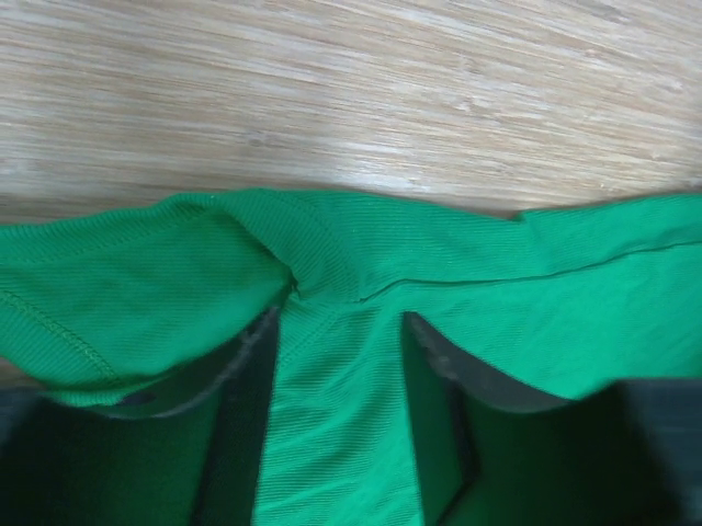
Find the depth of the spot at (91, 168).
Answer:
143 mm
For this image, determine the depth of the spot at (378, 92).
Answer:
169 mm
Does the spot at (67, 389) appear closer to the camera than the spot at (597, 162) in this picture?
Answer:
yes
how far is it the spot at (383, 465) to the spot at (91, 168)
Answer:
185 mm
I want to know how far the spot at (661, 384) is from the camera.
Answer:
35 mm
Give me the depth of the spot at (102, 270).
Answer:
149 mm
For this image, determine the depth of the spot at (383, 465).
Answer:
218 mm
